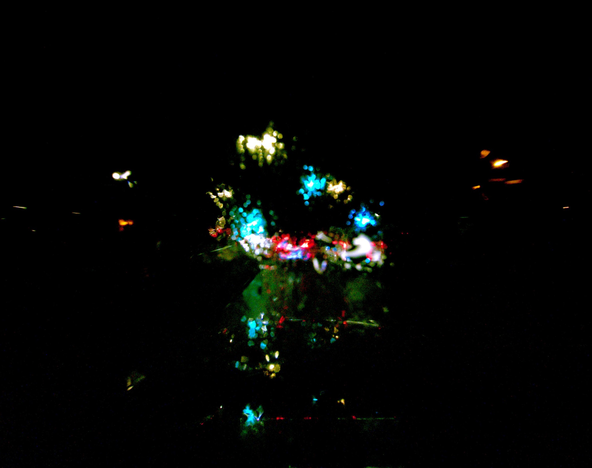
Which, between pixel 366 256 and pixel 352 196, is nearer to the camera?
pixel 366 256

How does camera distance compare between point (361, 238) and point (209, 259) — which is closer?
point (361, 238)

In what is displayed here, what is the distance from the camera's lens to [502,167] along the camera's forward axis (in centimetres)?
1353

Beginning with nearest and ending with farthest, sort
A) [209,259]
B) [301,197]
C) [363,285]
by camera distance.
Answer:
[363,285]
[209,259]
[301,197]

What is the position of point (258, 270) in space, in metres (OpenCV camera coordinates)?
(-1.82, 1.64, 9.59)

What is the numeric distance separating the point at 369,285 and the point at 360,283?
436mm

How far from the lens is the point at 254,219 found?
16.0 meters

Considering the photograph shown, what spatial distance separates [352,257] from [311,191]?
9.64 meters

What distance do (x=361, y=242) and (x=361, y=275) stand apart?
1199 millimetres

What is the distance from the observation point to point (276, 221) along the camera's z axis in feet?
227

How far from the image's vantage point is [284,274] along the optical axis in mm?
10198

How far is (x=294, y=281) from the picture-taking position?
10.2 metres

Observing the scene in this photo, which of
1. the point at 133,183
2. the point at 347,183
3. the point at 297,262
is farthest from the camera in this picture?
the point at 133,183

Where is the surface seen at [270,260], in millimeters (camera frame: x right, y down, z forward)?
(-1372, 1286, 10281)

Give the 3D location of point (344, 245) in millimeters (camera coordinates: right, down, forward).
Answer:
(1706, 473, 8481)

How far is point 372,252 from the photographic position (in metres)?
8.39

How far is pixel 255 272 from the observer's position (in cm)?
895

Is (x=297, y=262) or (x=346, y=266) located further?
(x=297, y=262)

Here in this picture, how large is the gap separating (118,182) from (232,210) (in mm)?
13873

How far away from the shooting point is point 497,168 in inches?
537

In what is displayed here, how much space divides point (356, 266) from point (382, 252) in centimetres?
117

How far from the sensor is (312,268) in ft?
33.5

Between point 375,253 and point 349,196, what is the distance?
30.7 feet
